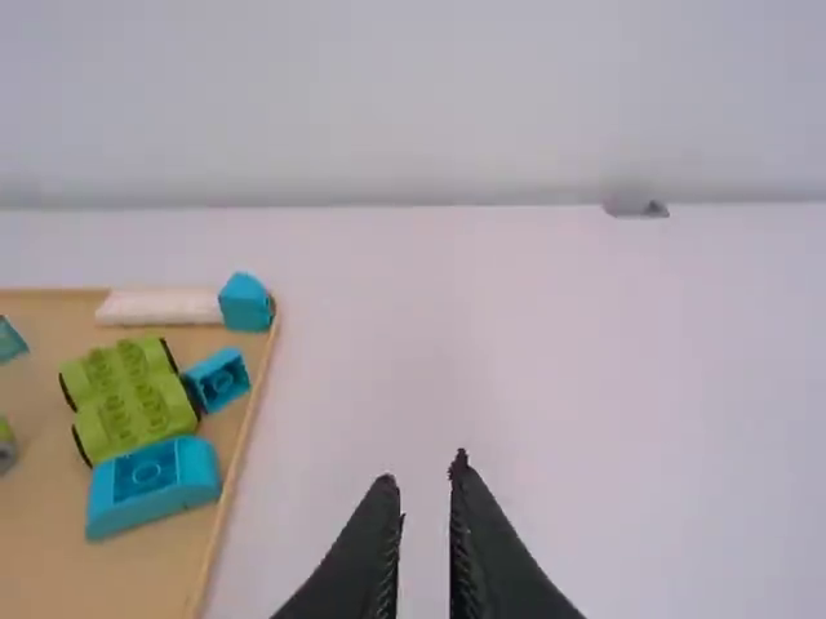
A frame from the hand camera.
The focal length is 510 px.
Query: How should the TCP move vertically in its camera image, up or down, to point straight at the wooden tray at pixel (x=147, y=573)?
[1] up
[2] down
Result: 2
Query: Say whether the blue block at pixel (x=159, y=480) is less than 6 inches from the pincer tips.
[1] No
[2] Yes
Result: 1
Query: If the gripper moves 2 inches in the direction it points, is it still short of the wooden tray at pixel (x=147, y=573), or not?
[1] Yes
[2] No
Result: 1
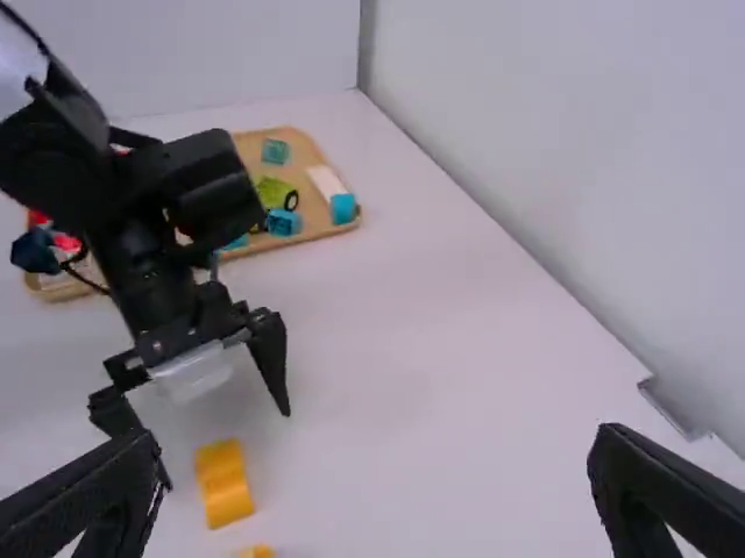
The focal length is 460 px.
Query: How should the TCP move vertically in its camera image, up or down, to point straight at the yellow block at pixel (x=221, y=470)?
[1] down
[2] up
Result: 1
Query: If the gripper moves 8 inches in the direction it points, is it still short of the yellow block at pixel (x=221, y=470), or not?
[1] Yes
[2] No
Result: 2
